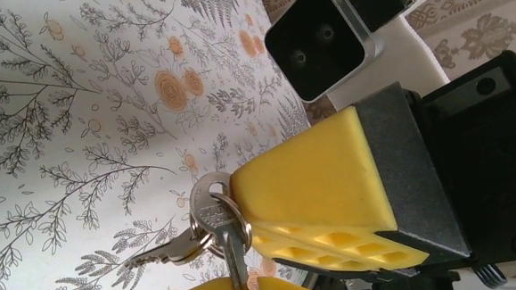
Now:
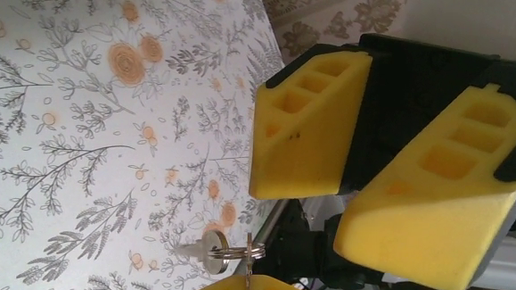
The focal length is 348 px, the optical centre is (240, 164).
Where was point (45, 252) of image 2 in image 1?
[77, 271]
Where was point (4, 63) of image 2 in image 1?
[57, 63]
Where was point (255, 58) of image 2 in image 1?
[284, 112]
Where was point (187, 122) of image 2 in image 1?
[226, 159]
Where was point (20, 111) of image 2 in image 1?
[67, 111]
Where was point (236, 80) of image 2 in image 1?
[269, 129]
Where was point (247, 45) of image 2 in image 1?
[277, 99]
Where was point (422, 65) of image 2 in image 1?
moved
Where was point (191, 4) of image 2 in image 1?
[227, 52]
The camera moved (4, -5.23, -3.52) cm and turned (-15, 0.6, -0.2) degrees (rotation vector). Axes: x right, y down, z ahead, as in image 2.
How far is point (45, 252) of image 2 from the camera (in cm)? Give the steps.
Match in image 1: (77, 271)
Lens distortion: small
Without the rotation = (77, 271) rotated by (15, -0.6, 0.2) degrees = (80, 176)
Parallax in y = 176 - 252 = -76 px
Pixels from centre = 176 - 164 = 12 px
Depth = (focal length × move down - pixels from centre × move ahead) / parallax = (348 × (-5.23) - 12 × (-3.52)) / (-76) = (-1820.04 - (-42.24)) / (-76) = -1777.8 / (-76) = 23.4 cm
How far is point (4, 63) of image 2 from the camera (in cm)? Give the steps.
Match in image 1: (57, 63)
Lens distortion: small
Without the rotation = (57, 63) rotated by (15, -0.6, 0.2) degrees = (30, -48)
Parallax in y = -48 - 63 = -111 px
Pixels from centre = -48 - 164 = -212 px
Depth = (focal length × move down - pixels from centre × move ahead) / parallax = (348 × (-5.23) - (-212) × (-3.52)) / (-111) = (-1820.04 - 746.24) / (-111) = -2566.28 / (-111) = 23.1 cm
